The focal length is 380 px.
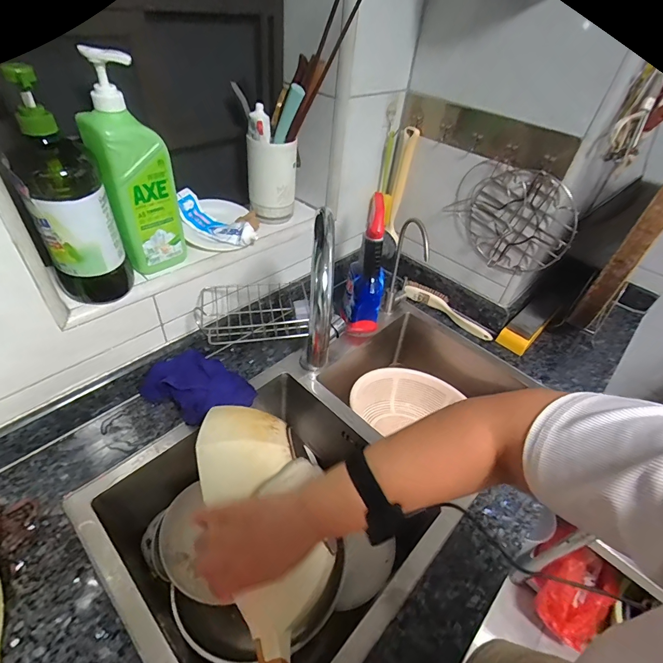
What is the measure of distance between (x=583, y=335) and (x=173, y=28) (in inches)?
39.48

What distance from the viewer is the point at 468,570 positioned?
19.97 inches

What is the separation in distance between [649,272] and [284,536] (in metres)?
1.020

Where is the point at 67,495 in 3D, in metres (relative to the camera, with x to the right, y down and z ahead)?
(-0.373, 0.231, 0.530)

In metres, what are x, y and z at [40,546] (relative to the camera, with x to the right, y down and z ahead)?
(-0.372, 0.275, 0.480)

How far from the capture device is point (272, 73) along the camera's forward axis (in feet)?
2.327

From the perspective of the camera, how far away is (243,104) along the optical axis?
660 millimetres

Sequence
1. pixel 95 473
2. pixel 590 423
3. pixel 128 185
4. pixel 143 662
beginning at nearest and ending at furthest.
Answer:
pixel 590 423, pixel 143 662, pixel 128 185, pixel 95 473

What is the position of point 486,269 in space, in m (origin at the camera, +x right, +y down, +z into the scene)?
(0.340, -0.136, 0.822)

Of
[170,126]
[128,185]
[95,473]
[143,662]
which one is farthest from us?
[170,126]

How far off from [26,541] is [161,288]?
0.378 m

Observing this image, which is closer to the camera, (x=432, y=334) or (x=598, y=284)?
(x=598, y=284)

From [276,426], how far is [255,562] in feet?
0.639

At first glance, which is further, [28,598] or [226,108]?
[226,108]

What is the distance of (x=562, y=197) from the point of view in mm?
663

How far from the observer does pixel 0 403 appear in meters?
0.517

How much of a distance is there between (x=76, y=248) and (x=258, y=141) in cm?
35.7

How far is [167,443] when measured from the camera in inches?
23.86

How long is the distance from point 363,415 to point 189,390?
0.378 meters

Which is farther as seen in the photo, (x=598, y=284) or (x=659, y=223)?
(x=598, y=284)

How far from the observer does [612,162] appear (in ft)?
2.340

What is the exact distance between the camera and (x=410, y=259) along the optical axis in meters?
0.945

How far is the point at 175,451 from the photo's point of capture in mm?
671
